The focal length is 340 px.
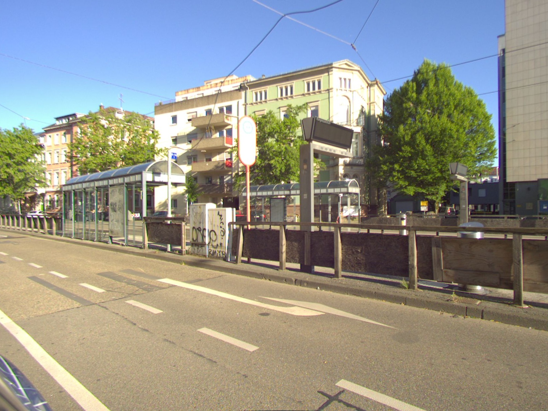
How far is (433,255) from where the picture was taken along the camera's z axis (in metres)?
5.27

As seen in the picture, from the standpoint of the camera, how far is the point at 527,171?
32013 millimetres

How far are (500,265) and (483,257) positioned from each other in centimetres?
23

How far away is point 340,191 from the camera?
61.3 ft

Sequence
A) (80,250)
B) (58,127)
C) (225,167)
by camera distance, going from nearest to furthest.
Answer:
(80,250) < (225,167) < (58,127)

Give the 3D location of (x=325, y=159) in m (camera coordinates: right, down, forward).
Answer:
(5.45, -4.72, 35.81)

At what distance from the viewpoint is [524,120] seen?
32222mm

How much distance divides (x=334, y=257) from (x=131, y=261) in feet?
20.4

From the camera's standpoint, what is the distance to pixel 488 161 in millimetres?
33503

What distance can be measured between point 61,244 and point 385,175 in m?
24.6

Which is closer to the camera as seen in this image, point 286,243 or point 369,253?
point 369,253

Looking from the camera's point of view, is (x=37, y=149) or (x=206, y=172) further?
(x=37, y=149)

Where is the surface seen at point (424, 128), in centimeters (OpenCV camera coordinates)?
(1261, -626, 2818)

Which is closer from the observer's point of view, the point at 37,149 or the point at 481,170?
the point at 481,170

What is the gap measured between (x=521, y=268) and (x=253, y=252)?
208 inches

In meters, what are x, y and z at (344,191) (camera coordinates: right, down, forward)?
(3.85, -0.71, 18.53)

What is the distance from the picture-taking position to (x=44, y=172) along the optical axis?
184 ft

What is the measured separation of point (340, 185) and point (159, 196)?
3491 centimetres

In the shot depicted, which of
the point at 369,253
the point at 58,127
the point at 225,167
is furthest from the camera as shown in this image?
the point at 58,127

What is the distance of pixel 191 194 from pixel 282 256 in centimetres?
3355

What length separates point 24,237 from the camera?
19.1 m

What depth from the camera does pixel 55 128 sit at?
196 feet

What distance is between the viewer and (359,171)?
34.7 metres
